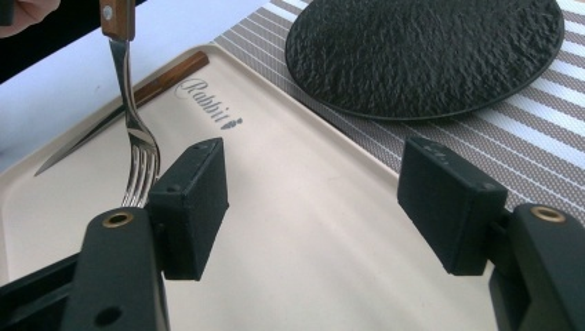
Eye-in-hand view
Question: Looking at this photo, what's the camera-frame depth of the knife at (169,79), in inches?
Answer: 12.1 in.

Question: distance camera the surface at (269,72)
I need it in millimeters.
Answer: 294 mm.

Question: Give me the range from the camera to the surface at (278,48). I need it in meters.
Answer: 0.312 m.

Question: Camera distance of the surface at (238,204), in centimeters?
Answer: 21.5 cm.

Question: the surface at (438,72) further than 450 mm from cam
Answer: No.

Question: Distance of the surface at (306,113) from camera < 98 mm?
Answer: No.

